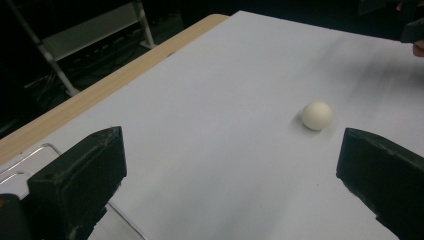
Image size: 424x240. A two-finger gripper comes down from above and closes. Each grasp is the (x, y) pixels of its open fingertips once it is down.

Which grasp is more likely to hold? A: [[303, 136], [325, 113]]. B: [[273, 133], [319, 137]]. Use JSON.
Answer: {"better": "A", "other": "finger_hits_object"}

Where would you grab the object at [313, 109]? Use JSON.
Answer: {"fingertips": [[292, 117], [336, 131]]}

